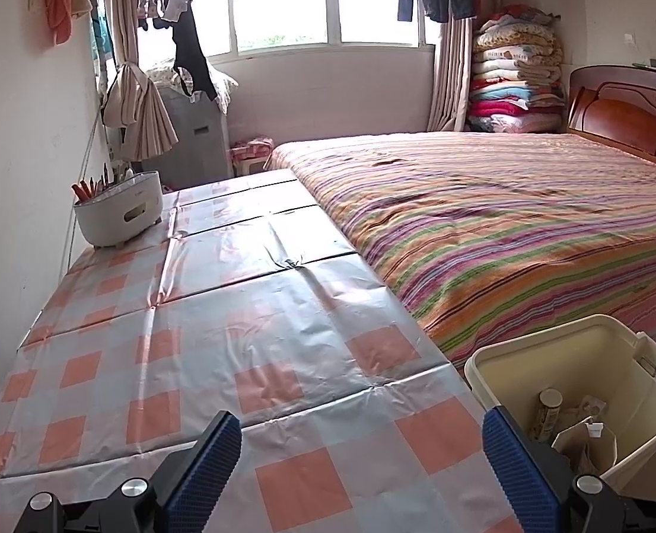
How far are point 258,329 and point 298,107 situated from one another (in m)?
2.606

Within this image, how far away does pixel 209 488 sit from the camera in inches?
3.08

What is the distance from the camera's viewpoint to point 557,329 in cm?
32.3

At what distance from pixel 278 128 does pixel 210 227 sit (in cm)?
219.5

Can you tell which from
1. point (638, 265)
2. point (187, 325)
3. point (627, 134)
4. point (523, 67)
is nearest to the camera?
point (187, 325)

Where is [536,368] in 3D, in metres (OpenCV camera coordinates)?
(0.217, 0.102, 0.325)

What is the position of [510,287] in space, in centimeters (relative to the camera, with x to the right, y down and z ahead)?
(23.5, 2.3, 42.8)

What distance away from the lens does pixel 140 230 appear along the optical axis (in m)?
0.740

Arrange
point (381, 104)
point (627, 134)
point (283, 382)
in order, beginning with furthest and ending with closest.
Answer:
point (381, 104) → point (627, 134) → point (283, 382)

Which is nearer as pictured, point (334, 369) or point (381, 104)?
point (334, 369)

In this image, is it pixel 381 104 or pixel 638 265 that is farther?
pixel 381 104

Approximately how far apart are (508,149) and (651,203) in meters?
0.670

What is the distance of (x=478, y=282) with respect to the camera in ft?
1.422

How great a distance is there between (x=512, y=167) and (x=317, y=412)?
100.5 centimetres

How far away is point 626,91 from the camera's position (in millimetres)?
1557

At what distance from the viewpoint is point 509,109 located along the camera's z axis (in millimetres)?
2268

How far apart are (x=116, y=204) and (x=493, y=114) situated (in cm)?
266.4

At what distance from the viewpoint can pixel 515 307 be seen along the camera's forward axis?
17.04 inches

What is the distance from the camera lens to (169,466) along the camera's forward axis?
74 millimetres

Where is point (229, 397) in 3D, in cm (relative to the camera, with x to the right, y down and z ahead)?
(-9.0, 11.5, 30.4)

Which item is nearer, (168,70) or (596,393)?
(596,393)

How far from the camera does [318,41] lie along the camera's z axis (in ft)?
8.190

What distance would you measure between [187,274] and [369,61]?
2.731 m
